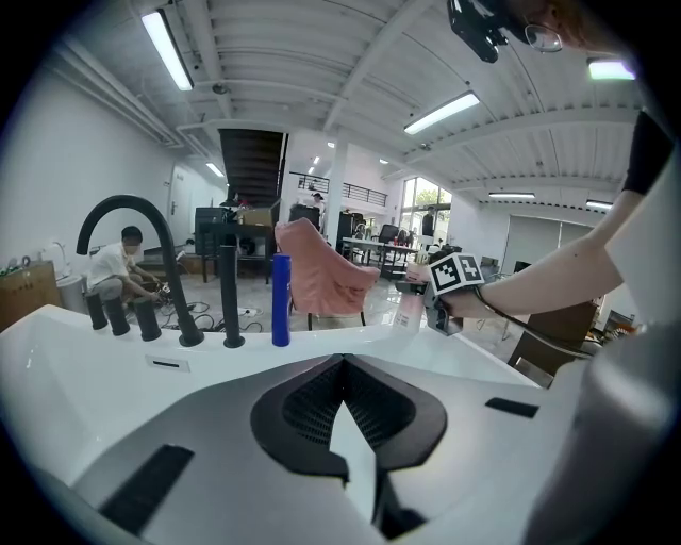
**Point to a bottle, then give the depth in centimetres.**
column 410, row 311, 42 cm

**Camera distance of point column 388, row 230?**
about 381 cm

